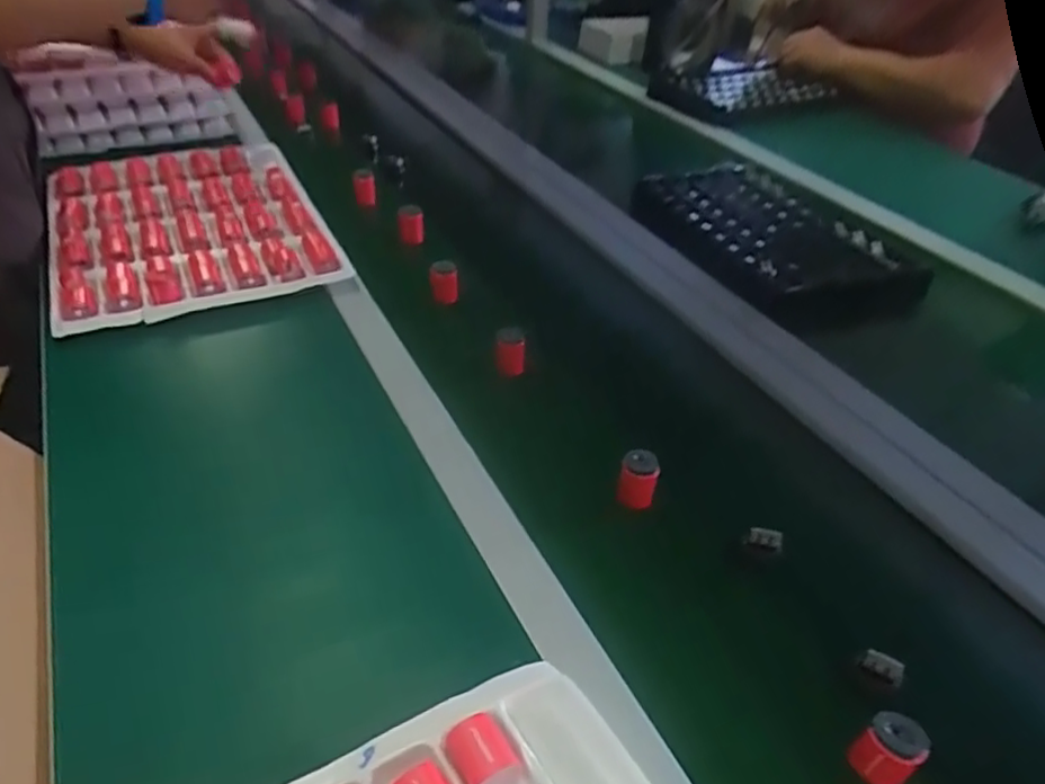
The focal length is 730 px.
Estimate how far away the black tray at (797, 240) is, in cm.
94.9
